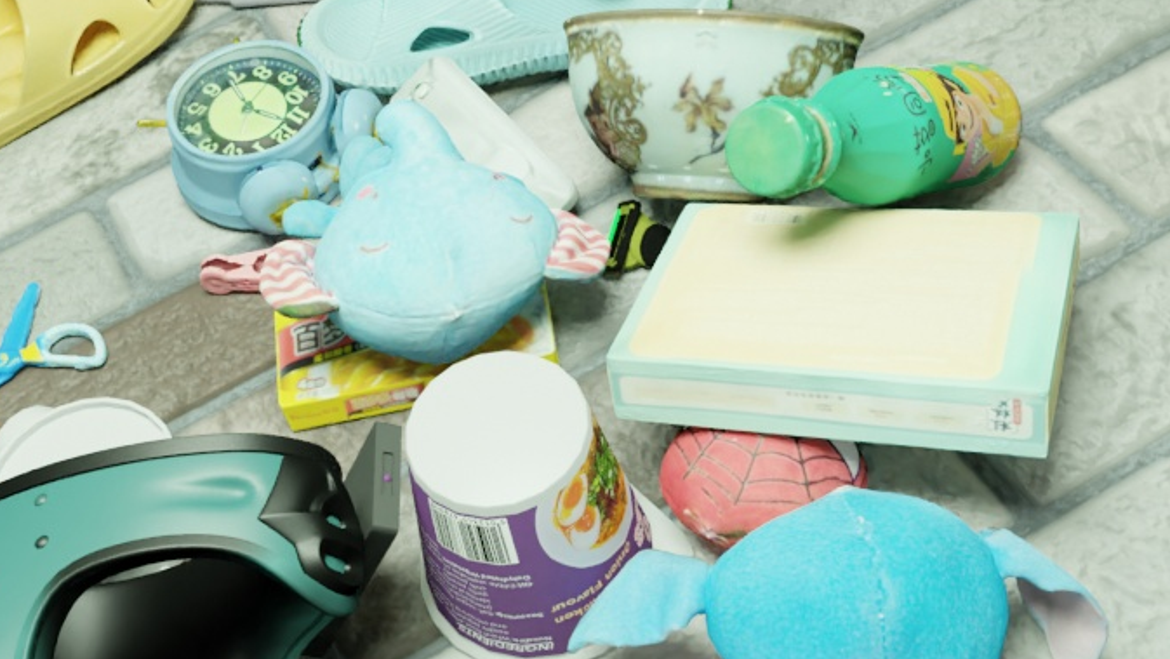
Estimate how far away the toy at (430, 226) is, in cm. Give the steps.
Endpoints: (339, 134), (601, 270)
Real span ≈ 15.6 cm
Span in pixels = √((601 - 339)² + (270 - 134)²) = 295 px
Focal length ≈ 1600 px
Distance = focal length × real span / span in pixels = 1600 × 15.6 / 295 = 84.6 cm
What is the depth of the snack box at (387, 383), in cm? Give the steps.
Endpoints: (276, 373), (555, 349)
Real span ≈ 15.4 cm
Span in pixels = √((555 - 276)² + (373 - 349)²) = 280 px
Distance = focal length × real span / span in pixels = 1600 × 15.4 / 280 = 88.0 cm
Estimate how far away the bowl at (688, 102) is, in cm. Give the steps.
Endpoints: (566, 45), (861, 45)
Real span ≈ 16.0 cm
Span in pixels = 861 - 566 = 295 px
Distance = focal length × real span / span in pixels = 1600 × 16.0 / 295 = 86.8 cm
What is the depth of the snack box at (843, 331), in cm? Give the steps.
Endpoints: (634, 302), (1067, 340)
Real span ≈ 20.5 cm
Span in pixels = √((1067 - 634)² + (340 - 302)²) = 435 px
Distance = focal length × real span / span in pixels = 1600 × 20.5 / 435 = 75.4 cm
